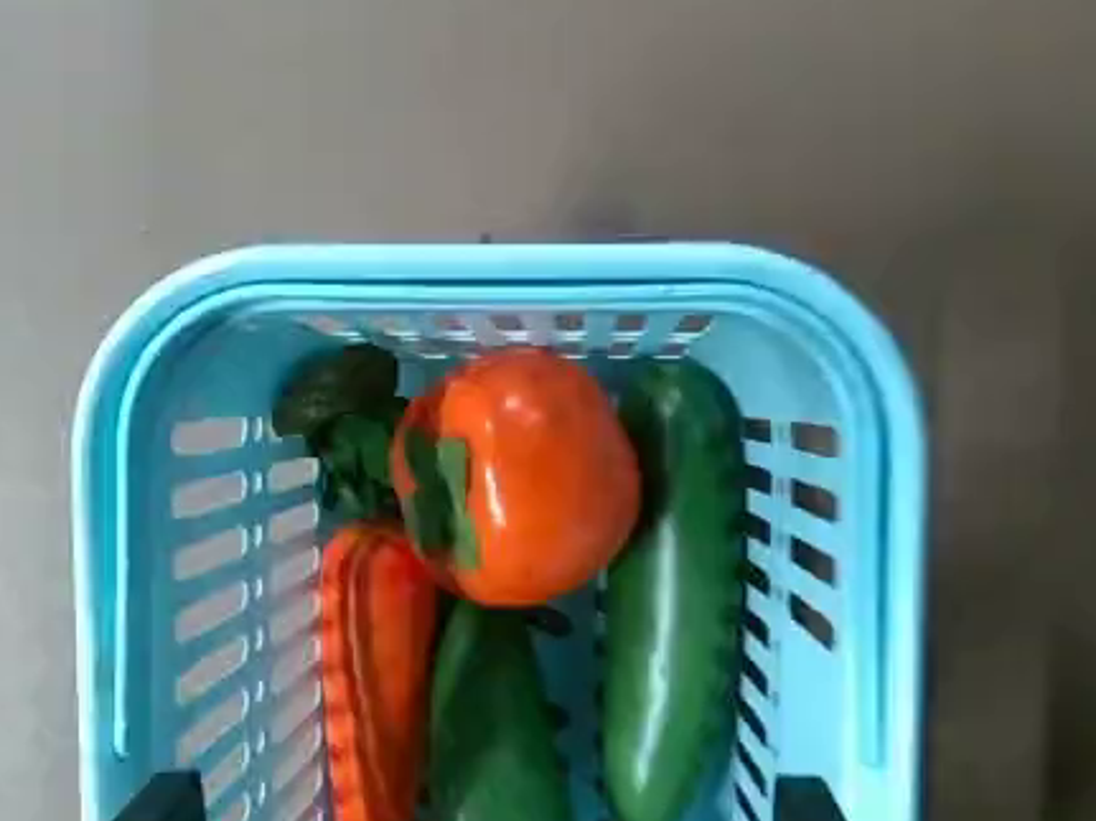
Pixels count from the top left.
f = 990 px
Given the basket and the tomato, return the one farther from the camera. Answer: tomato
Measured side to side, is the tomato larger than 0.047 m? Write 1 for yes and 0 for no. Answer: 1
